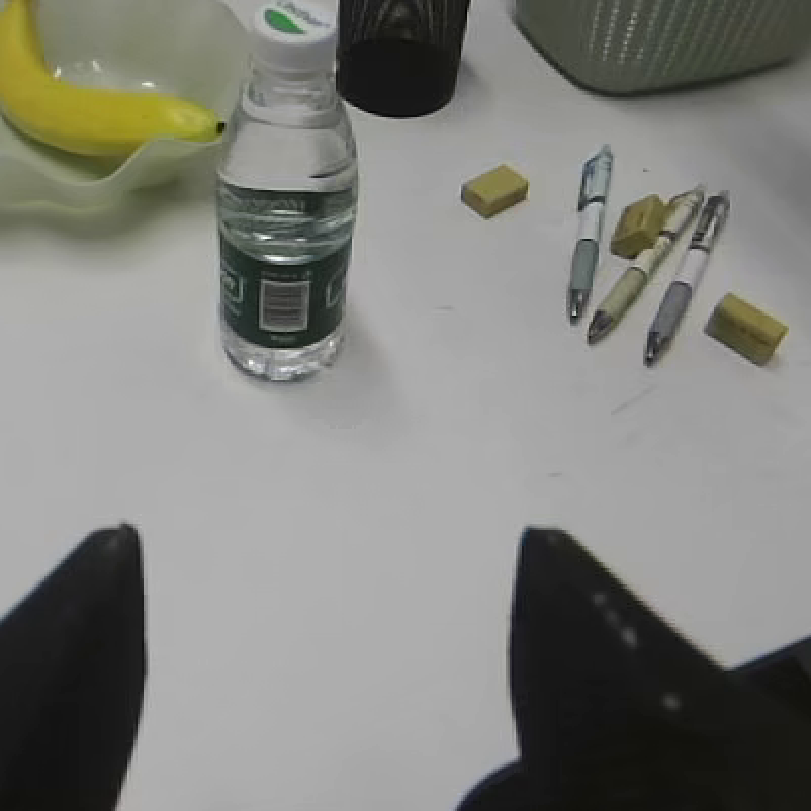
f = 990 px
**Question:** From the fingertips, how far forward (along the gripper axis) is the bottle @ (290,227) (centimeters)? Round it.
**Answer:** 27 centimeters

